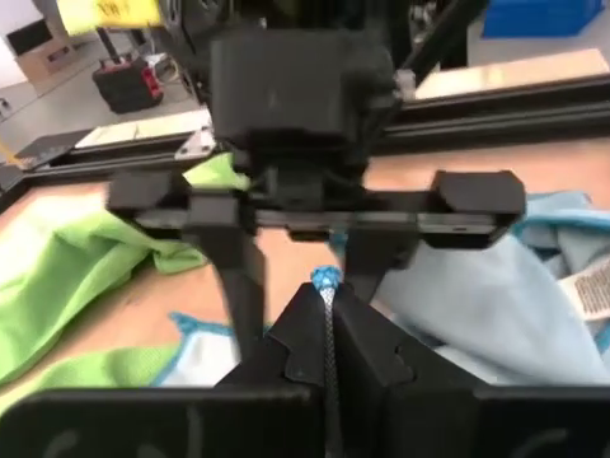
Q1. camera to the surface at (x=282, y=182) distance pls
A1. 17.7 cm

Q2. Camera distance of the surface at (x=120, y=164)?
A2. 52.8 cm

Q3. what is the distance from camera to the surface at (x=563, y=34) minus the distance to the surface at (x=364, y=129)
A3. 183.1 cm

Q4. From the camera's point of view, which is nearer: the surface at (x=328, y=104) or the surface at (x=125, y=182)?
A4. the surface at (x=328, y=104)

Q5. Judging from the image, how far is the surface at (x=177, y=316) from the surface at (x=125, y=182)?
A5. 14.8 cm

Q6. From the surface at (x=563, y=34), how far is the surface at (x=328, y=104)?
A6. 238.8 cm

Q7. Let me check the distance from the surface at (x=120, y=164) to the surface at (x=282, y=182).
A7. 42.5 cm

